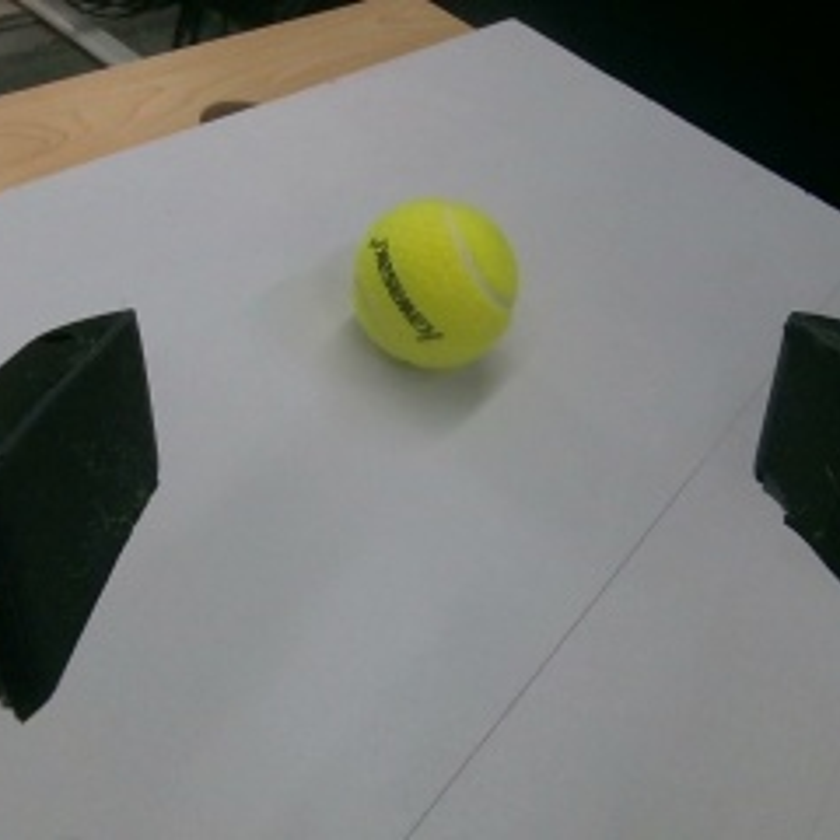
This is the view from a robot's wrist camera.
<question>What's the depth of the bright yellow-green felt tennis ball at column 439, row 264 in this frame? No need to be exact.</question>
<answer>0.28 m.</answer>
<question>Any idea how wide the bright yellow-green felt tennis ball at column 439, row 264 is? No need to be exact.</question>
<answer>0.06 m.</answer>
